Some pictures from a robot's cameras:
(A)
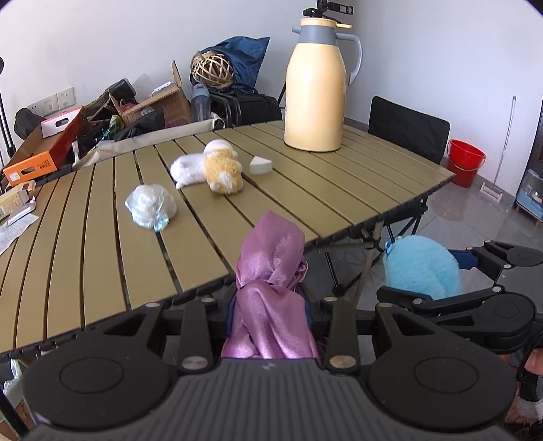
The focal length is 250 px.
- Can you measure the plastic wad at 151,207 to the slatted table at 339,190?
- approx. 30 centimetres
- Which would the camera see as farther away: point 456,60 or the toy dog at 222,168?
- point 456,60
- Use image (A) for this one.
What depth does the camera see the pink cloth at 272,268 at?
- approx. 13 centimetres
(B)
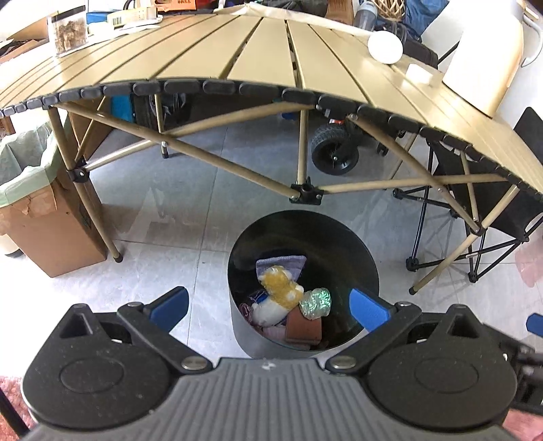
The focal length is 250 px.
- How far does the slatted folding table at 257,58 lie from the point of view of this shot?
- approx. 22 centimetres
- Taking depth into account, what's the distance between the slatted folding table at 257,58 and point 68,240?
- approx. 56 centimetres
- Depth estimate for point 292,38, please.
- approx. 32 centimetres
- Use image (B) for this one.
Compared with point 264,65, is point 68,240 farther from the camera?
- yep
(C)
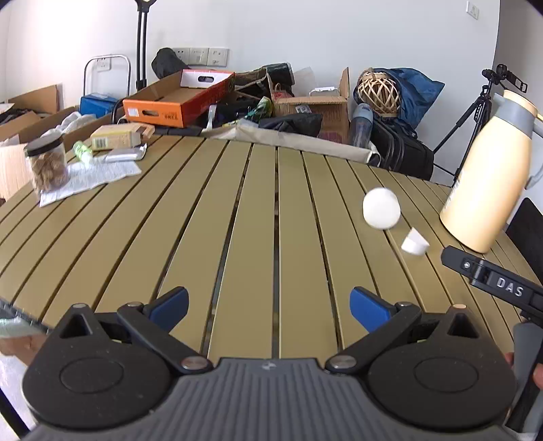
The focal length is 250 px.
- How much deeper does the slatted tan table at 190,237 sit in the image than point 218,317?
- approx. 8 centimetres
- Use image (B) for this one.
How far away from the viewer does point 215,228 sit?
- approx. 69 centimetres
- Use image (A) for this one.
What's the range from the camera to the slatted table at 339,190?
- approx. 42 centimetres
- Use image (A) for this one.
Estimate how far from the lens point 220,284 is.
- approx. 26 centimetres
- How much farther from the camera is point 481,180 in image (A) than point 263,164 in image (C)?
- 101 centimetres
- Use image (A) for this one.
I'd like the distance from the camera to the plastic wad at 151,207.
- approx. 31 centimetres
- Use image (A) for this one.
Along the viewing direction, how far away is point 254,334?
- approx. 10 centimetres
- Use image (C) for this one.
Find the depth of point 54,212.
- approx. 30 centimetres
